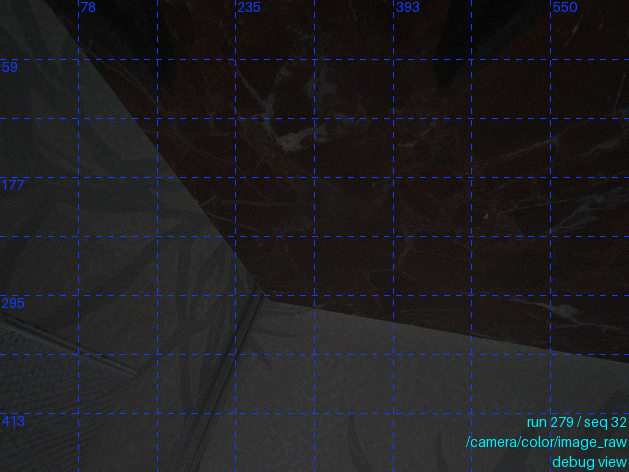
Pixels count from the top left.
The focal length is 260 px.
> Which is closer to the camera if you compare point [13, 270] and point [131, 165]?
The closer one is point [13, 270].
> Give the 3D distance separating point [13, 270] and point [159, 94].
215 millimeters or so.
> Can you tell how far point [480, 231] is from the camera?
I'd say 256 millimeters.
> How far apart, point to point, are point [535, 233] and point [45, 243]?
Around 481 millimeters, point to point.
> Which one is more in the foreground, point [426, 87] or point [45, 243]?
That would be point [426, 87].
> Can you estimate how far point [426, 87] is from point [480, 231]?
The distance is about 143 millimeters.
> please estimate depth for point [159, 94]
Around 250 millimeters.
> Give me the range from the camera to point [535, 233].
The camera is 241 millimeters from point [535, 233].
